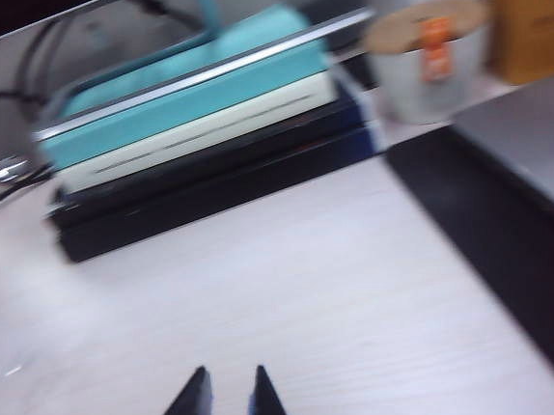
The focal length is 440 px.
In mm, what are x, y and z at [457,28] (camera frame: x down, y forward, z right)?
(-143, 351, 144)

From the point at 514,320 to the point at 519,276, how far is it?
1.19 inches

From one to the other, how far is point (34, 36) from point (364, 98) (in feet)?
1.28

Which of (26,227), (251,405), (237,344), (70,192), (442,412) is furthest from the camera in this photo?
(26,227)

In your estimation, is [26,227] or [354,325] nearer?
[354,325]

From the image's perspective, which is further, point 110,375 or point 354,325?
point 110,375

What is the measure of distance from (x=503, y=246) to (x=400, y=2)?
14.88 inches

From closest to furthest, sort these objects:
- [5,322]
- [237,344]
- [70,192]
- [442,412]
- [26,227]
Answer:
[442,412] < [237,344] < [5,322] < [70,192] < [26,227]

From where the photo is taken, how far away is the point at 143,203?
383 mm

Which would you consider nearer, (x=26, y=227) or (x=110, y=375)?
(x=110, y=375)

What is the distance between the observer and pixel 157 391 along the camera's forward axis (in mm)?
260

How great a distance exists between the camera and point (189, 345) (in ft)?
0.92

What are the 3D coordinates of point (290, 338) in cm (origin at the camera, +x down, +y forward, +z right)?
(7.8, 26.2, 0.8)

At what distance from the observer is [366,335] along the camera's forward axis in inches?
9.74

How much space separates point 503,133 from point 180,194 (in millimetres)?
258

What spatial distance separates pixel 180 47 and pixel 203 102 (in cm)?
14.2

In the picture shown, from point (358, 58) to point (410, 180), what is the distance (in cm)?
29.6

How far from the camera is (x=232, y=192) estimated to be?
1.259 ft

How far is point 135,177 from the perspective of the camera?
1.262 ft

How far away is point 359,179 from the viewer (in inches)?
14.50

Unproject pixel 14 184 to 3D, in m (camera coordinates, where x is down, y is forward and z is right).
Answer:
(-0.029, 0.568, -0.338)

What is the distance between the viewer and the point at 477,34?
350 millimetres

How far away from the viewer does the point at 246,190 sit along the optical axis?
1.262 feet
